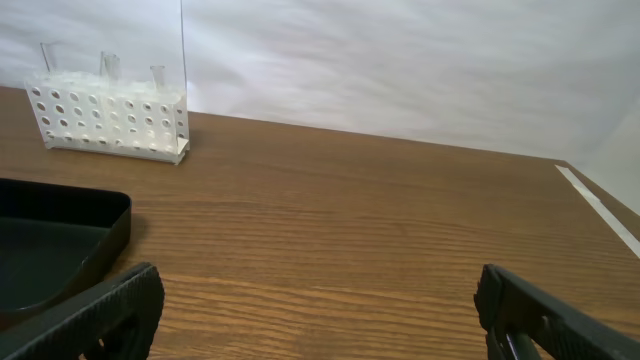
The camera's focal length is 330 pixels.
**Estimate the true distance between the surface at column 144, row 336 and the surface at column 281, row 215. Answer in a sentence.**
distance from the surface at column 144, row 336 to the surface at column 281, row 215 is roughly 30.4 cm

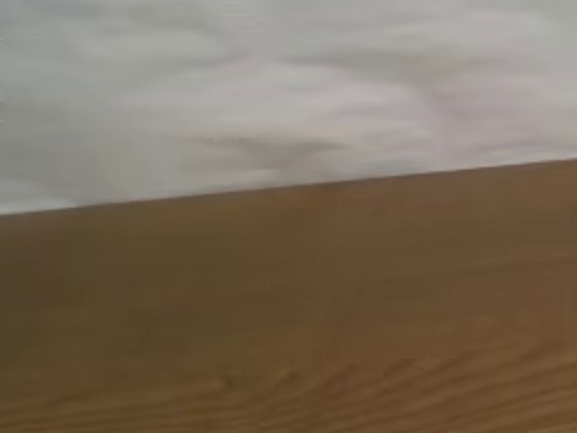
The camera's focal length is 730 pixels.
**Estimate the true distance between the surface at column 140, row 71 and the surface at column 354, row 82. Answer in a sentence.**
distance from the surface at column 140, row 71 to the surface at column 354, row 82 is roughly 16.6 cm

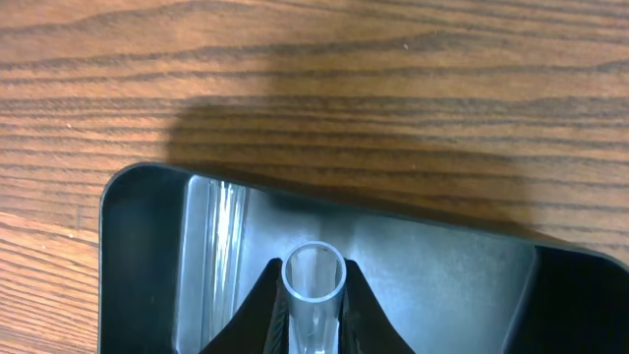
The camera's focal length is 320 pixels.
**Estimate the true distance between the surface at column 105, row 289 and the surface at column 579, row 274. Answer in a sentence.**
distance from the surface at column 105, row 289 to the surface at column 579, row 274 is roughly 18.3 cm

